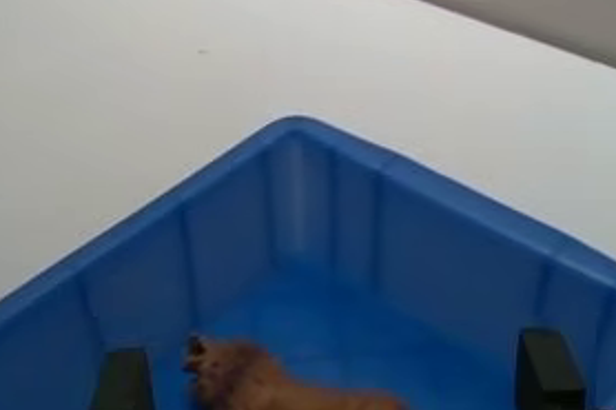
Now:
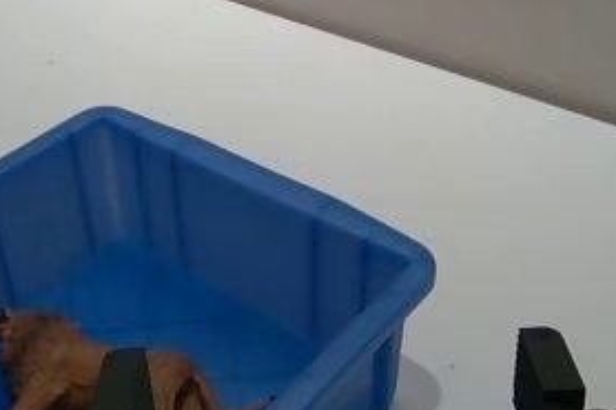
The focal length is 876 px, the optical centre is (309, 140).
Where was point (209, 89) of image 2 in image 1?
[374, 87]
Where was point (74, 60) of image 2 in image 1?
[228, 51]
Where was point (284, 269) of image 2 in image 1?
[502, 307]
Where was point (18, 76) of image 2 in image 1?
[172, 66]
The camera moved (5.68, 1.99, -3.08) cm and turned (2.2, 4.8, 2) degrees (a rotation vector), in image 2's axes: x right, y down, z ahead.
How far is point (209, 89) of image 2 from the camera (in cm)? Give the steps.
In image 1: (374, 87)
Lens distortion: small
Corrected for the turn = (374, 87) rotated by (-2.2, -4.8, -2) degrees = (299, 120)
Shift in x = 299 - 209 = 90 px
Pixels from centre = 299 - 309 = -10 px
Depth = (focal length * move right - pixels from centre * move ahead) / shift = (876 * 5.68 - (-10) * (-3.08)) / 90 = (4975.68 - 30.8) / 90 = 4944.88 / 90 = 54.9 cm
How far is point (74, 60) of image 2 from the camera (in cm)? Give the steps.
In image 1: (228, 51)
Lens distortion: small
Corrected for the turn = (228, 51) rotated by (-2.2, -4.8, -2) degrees = (151, 88)
Shift in x = 151 - 74 = 77 px
Pixels from centre = 151 - 309 = -158 px
Depth = (focal length * move right - pixels from centre * move ahead) / shift = (876 * 5.68 - (-158) * (-3.08)) / 77 = (4975.68 - 486.64) / 77 = 4489.04 / 77 = 58.3 cm
